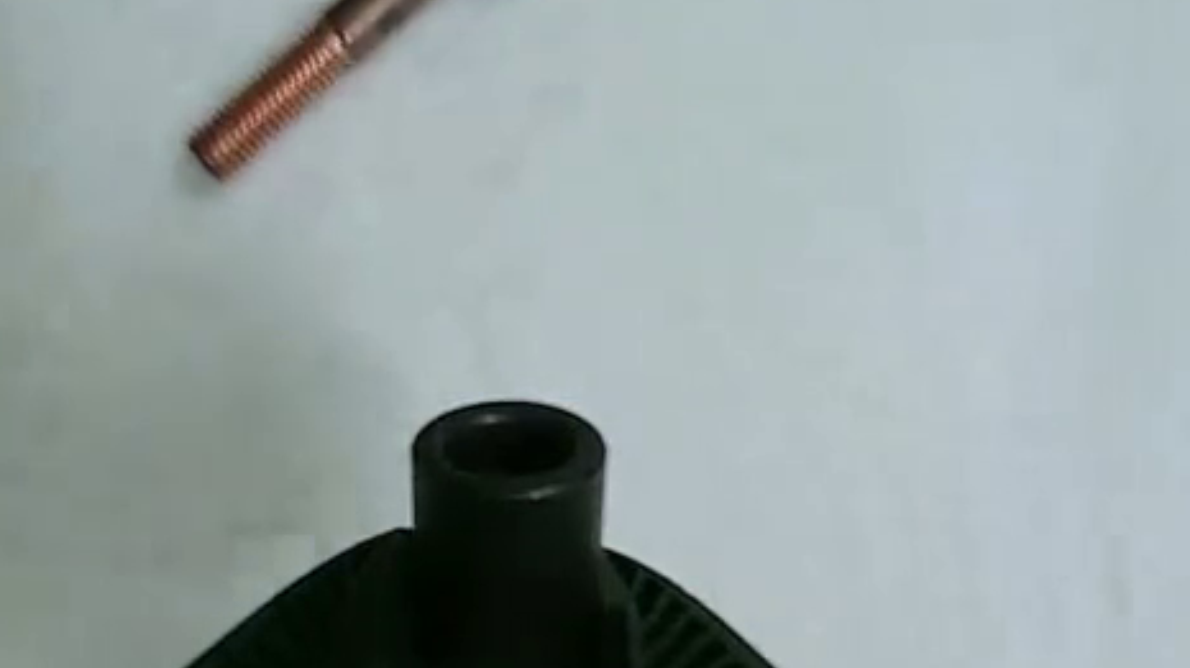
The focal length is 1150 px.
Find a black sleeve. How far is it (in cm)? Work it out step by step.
Pixel: (513, 569)
Edge pixels: (415, 593), (618, 593)
Apparent size = 618 − 415 = 203 px
Real size ≈ 2.2 cm
Depth = focal length × real size ÷ apparent size = 1150 × 2.2 ÷ 203 = 12.5 cm
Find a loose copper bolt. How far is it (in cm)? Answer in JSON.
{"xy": [372, 6], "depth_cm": 18.9}
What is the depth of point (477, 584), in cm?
11.7
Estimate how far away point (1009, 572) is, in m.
0.195
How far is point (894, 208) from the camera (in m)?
0.203
